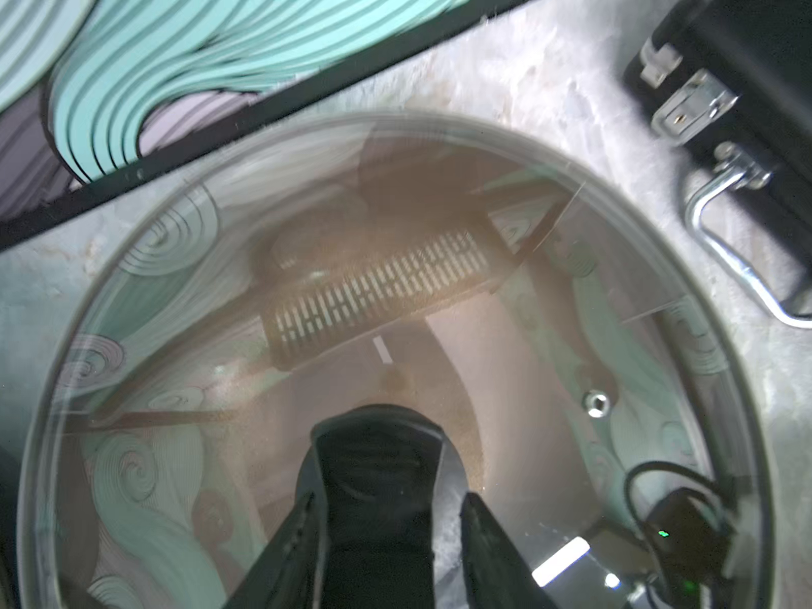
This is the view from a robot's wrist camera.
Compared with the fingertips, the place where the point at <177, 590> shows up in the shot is lower.
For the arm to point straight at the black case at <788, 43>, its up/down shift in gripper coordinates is 5.0 inches up.
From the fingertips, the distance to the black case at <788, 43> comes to 12.3 inches.
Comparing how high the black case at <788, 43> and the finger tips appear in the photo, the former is higher.
